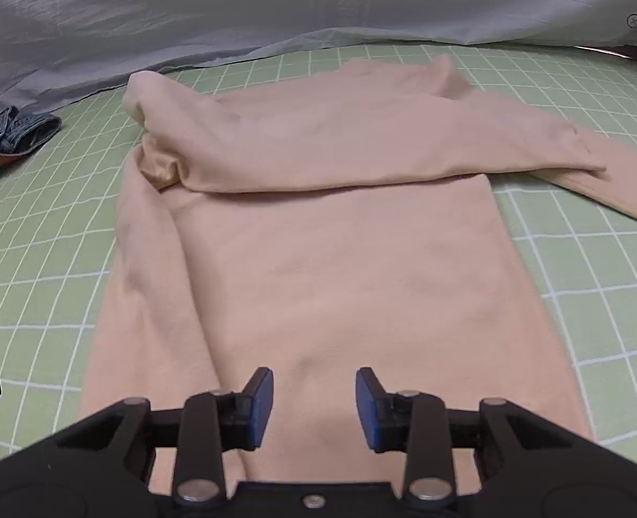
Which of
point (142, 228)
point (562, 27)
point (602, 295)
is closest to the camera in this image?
point (602, 295)

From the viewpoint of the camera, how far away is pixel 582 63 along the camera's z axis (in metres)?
0.44

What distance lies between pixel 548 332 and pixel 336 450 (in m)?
0.14

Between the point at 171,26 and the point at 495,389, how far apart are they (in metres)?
0.60

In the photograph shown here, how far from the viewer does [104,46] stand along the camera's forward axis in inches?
19.79

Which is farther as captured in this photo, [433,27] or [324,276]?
[433,27]

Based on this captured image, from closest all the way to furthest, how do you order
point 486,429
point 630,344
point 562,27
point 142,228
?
point 486,429
point 630,344
point 142,228
point 562,27

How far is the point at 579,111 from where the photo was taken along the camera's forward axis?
0.35 metres

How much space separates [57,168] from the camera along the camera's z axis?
0.40 meters

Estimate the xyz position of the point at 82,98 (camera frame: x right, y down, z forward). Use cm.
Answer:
(-40.1, -28.0, 55.2)

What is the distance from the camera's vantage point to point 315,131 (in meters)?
0.33

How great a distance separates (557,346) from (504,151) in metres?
0.16

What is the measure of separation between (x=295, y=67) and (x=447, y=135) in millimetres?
261

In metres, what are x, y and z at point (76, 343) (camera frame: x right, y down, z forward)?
(-0.166, 0.056, 0.232)

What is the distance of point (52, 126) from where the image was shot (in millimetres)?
476

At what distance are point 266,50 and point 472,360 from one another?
0.49 m

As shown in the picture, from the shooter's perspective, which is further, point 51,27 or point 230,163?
point 51,27

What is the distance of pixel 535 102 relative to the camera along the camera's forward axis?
362 mm

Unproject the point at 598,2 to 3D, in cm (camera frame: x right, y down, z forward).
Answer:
(39.7, -37.2, 36.7)

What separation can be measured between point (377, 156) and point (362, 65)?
20.1 cm

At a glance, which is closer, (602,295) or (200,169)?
(602,295)

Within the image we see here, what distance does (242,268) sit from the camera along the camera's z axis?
0.819ft

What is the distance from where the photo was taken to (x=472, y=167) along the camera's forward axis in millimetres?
276
